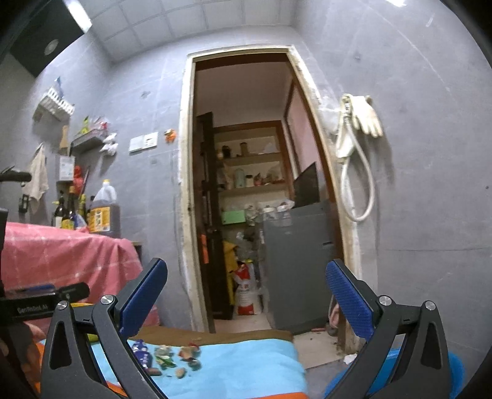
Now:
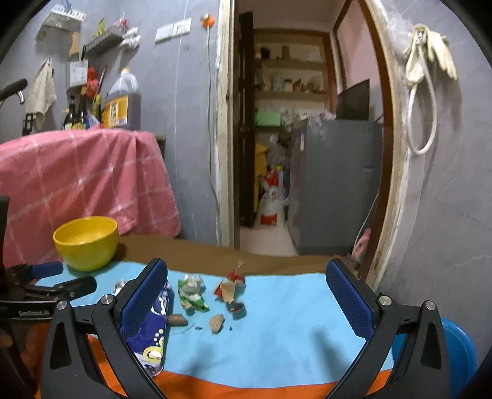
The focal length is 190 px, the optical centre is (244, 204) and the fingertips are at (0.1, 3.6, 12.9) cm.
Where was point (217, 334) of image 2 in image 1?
[181, 379]
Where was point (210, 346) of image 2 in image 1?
[176, 386]
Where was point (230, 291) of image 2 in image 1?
[188, 352]
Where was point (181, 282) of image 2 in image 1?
[156, 348]
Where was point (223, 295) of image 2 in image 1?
[184, 355]
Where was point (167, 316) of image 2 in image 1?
[147, 368]
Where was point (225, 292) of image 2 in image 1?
[185, 353]
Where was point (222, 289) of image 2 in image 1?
[183, 352]
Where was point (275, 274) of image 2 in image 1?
[221, 343]
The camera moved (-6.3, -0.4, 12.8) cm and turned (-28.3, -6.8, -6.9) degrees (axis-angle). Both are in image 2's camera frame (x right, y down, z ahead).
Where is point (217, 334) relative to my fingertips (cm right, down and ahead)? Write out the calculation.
Same point in image 1: (181, 379)
Lens distortion: too large to triangulate
Depth by eye ≈ 16.5 cm
Right of the camera ≈ -2.8 cm
Down from the camera ≈ 13.8 cm
From the fingertips = (right, down, depth) - fingertips = (-2.8, 13.8, 16.5) - (0.1, 3.6, 12.9) = (-2.9, 10.2, 3.6) cm
Would closing now pinch that exact spot? no
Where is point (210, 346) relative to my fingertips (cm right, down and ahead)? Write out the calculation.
Same point in image 1: (176, 386)
Lens distortion: too large to triangulate
Depth by eye ≈ 14.7 cm
Right of the camera ≈ -3.4 cm
Down from the camera ≈ 14.2 cm
From the fingertips = (right, down, depth) - fingertips = (-3.4, 14.2, 14.7) - (0.1, 3.6, 12.9) = (-3.5, 10.6, 1.8) cm
Would closing now pinch that exact spot? no
